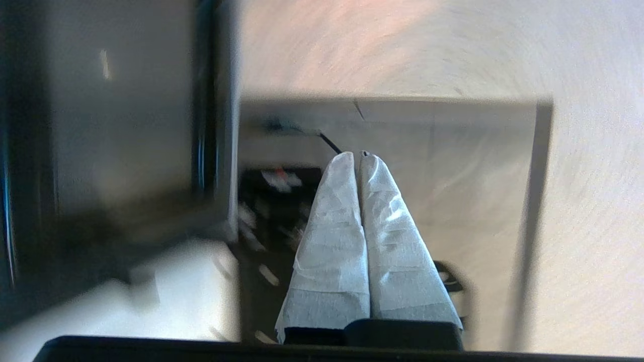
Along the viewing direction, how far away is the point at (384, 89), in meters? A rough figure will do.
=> 0.37m
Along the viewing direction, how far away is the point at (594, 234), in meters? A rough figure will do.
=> 0.36m
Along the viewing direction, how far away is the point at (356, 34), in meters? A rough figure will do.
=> 0.36m
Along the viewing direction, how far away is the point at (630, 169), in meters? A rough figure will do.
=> 0.35m
